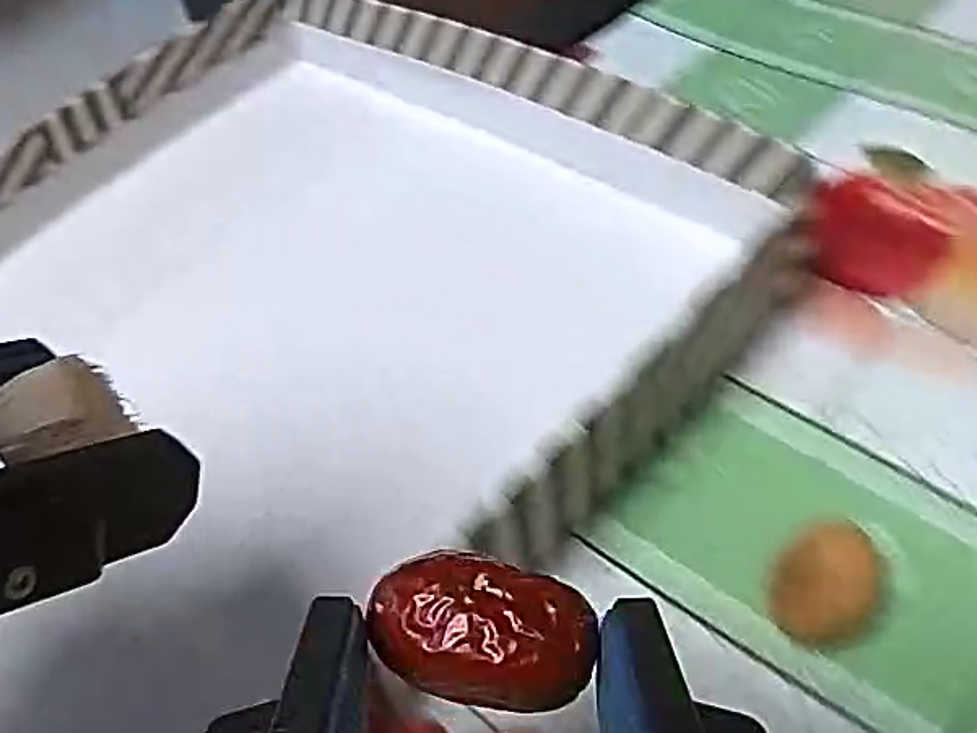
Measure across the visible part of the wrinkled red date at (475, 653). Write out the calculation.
True span ≈ 1.8 cm
Endpoints: (462, 704), (500, 563)
Apparent span = √((500 - 462)² + (704 - 563)²) = 146 px
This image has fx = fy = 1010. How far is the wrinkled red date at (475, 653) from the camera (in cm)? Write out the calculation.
Distance = focal length · true span / apparent span = 1010 · 1.8 / 146 = 12.5 cm
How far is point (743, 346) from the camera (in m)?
0.25
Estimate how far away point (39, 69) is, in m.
2.44
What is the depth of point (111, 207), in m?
0.33
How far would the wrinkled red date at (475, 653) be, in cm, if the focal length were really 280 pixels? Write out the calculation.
Distance = focal length · true span / apparent span = 280 · 1.8 / 146 = 3.5 cm
